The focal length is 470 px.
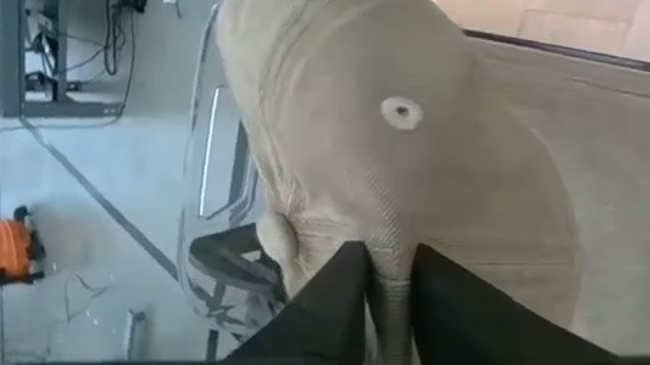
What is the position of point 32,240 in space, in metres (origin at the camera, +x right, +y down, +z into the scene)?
(-2.068, 0.410, 3.318)

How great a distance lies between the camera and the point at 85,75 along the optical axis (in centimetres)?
236.1

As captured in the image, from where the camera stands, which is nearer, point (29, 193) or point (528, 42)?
point (528, 42)

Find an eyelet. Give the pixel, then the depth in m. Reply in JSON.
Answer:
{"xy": [400, 112], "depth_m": 0.104}

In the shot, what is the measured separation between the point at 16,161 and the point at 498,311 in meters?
4.08

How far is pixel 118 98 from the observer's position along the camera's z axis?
87.53 inches

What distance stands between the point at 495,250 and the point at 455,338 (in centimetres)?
4.3

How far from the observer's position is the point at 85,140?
2.55m

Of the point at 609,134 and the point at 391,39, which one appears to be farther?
the point at 609,134

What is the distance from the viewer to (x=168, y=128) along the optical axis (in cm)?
194.6

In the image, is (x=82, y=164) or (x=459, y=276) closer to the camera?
(x=459, y=276)

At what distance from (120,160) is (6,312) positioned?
8.291 ft

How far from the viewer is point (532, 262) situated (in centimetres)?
11.4

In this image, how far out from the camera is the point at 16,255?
315.8 centimetres

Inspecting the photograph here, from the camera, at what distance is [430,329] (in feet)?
0.28

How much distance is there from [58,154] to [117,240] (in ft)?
2.90

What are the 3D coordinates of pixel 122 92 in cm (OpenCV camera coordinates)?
(-94.8, -42.3, 219.4)

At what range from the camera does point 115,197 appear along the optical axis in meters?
2.36
